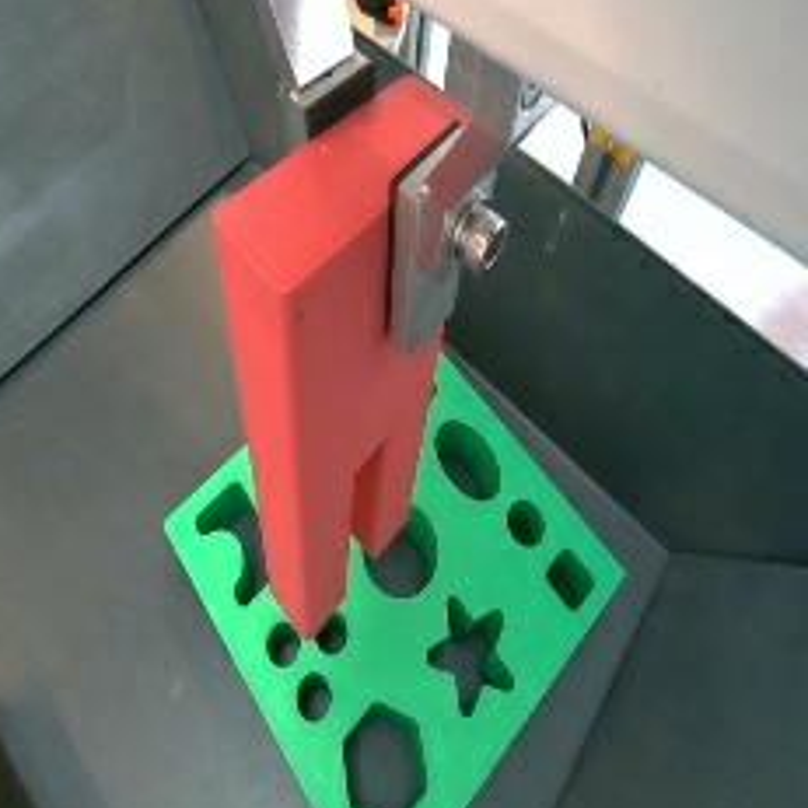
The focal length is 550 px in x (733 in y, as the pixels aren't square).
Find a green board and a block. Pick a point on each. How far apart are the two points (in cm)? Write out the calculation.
Green board: pixel (494, 585), depth ≈ 36.9 cm
Block: pixel (334, 414), depth ≈ 15.4 cm
Difference in the image plane ≈ 14.1 cm
Depth difference = 36.9 − 15.4 = 21.5 cm
Total distance = √(difference in the image plane² + depth difference²) = √(14.1² + 21.5²) = 25.7 cm
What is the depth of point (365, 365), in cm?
15.1
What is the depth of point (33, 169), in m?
0.485
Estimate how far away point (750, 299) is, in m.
0.421
